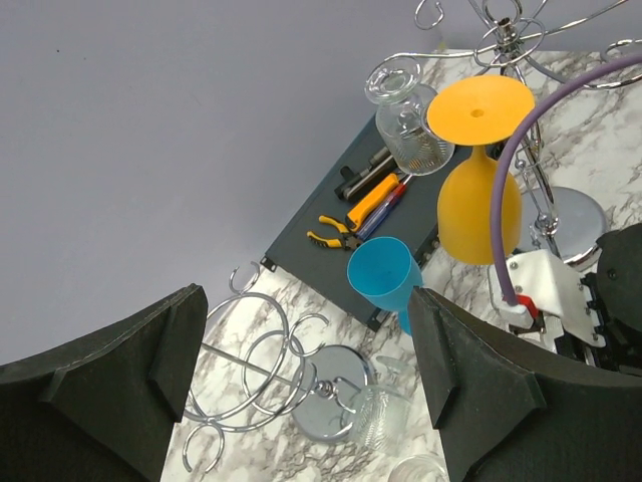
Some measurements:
**Question:** distance camera pixel (x=241, y=309)
Measure in centimeters. Tell me briefly.
**Answer:** Approximately 80.8cm.

**Question:** Can you tell how far pixel (x=470, y=129) is from the camera in centimeters? Answer in a sentence.
**Answer:** It's about 29.0cm away.

**Question:** Depth of pixel (x=153, y=163) from the viewer in centimeters? Answer in a sentence.
**Answer:** It's roughly 63.5cm from the lens.

**Question:** Estimate how far from the lens pixel (x=179, y=51) is. Measure in centimeters. Answer in a sentence.
**Answer:** That's 59.8cm.

**Question:** Which one is closer to the lens, pixel (x=292, y=112) or pixel (x=465, y=449), in this image? Answer in a sentence.
**Answer:** Pixel (x=465, y=449) sits closer.

**Question:** what's the real distance pixel (x=241, y=309) to pixel (x=292, y=112)
Measure in centimeters. Tell me briefly.
**Answer:** Close to 40.5cm.

